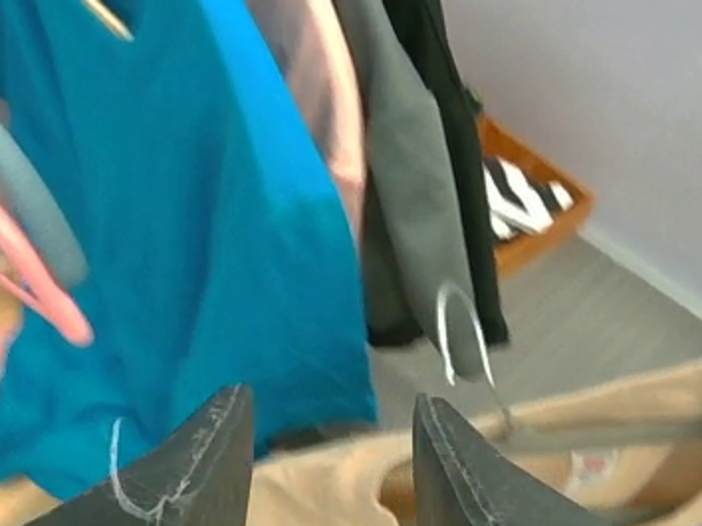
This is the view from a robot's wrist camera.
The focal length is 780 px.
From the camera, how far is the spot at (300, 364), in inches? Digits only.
17.6
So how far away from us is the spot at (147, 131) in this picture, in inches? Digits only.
17.1
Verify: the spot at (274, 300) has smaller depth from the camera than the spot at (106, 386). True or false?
true
